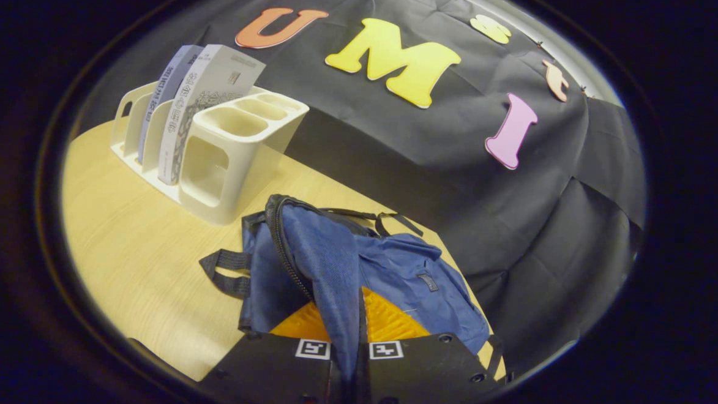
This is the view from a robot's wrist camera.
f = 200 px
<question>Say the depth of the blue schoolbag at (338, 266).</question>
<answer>I'd say 12.1 centimeters.</answer>
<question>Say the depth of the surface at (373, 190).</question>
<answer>I'd say 63.8 centimeters.</answer>
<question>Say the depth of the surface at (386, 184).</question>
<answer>I'd say 62.3 centimeters.</answer>
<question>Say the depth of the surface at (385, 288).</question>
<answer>I'd say 23.4 centimeters.</answer>
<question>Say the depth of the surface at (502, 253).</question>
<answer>I'd say 63.9 centimeters.</answer>
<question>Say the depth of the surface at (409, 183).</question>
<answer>I'd say 61.6 centimeters.</answer>
